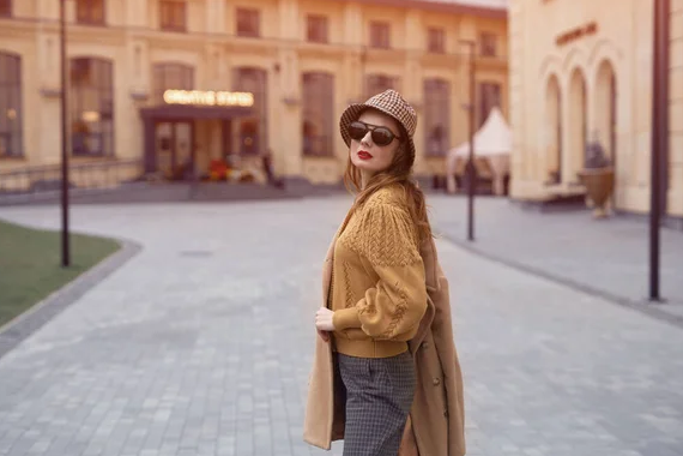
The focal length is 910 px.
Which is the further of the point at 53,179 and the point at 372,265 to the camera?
the point at 53,179

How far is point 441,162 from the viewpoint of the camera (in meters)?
46.9

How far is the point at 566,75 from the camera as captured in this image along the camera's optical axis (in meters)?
26.8

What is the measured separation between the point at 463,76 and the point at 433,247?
4524cm

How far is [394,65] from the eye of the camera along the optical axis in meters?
45.6

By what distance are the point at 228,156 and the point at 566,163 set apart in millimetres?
19271

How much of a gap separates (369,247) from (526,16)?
28539mm

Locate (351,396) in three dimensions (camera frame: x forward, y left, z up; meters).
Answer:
(3.09, -0.03, -0.57)

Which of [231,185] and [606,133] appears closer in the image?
[606,133]

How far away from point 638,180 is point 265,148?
77.8 feet

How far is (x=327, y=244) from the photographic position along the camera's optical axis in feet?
61.3

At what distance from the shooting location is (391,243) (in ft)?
9.62

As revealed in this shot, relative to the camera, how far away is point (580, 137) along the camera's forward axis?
26875 millimetres

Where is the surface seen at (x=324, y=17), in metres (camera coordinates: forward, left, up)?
(44.06, 0.84, 10.16)

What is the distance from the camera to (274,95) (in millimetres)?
42844

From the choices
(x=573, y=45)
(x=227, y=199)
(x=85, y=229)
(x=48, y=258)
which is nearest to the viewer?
(x=48, y=258)

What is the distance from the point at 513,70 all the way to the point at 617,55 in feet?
25.3

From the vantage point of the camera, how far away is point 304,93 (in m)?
43.8

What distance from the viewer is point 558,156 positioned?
28516 millimetres

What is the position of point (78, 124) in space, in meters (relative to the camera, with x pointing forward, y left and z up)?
(38.62, 11.14, 4.39)

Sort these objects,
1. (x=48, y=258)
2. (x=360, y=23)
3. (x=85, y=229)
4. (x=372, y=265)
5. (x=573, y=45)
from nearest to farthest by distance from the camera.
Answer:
(x=372, y=265)
(x=48, y=258)
(x=85, y=229)
(x=573, y=45)
(x=360, y=23)

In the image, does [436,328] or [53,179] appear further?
[53,179]

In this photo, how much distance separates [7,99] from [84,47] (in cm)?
390
